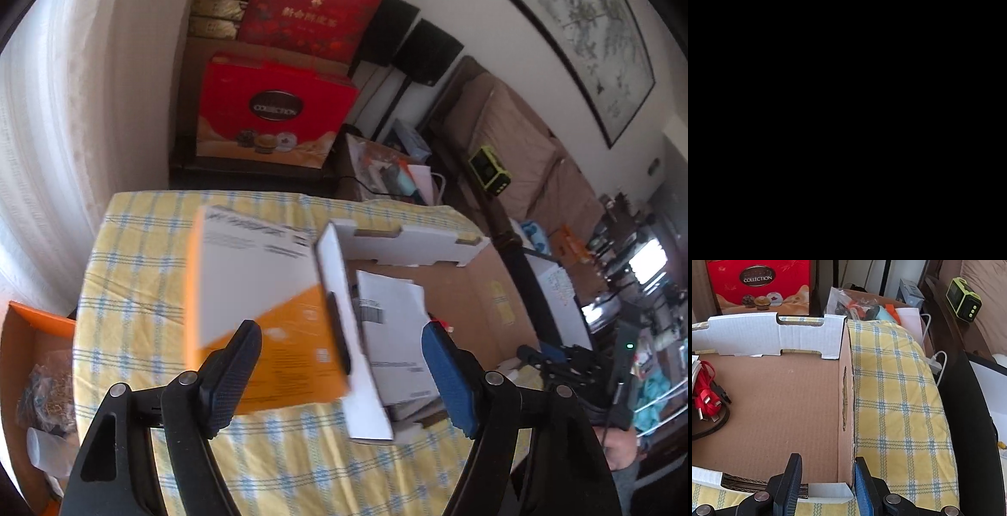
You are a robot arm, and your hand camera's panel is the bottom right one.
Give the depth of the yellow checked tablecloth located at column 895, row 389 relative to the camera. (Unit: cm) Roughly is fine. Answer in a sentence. The camera is separated from the yellow checked tablecloth located at column 895, row 389 by 24 cm.
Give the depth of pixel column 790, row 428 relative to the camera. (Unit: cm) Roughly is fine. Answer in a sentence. The camera is separated from pixel column 790, row 428 by 18 cm.
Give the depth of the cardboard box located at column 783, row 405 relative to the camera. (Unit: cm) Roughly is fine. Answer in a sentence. The camera is separated from the cardboard box located at column 783, row 405 by 20 cm.
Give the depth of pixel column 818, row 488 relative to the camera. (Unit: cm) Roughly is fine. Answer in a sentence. The camera is separated from pixel column 818, row 488 by 10 cm.
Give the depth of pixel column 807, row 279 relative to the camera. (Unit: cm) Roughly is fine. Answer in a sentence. The camera is separated from pixel column 807, row 279 by 53 cm.
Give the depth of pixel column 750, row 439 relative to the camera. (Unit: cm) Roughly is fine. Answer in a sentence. The camera is separated from pixel column 750, row 439 by 17 cm.
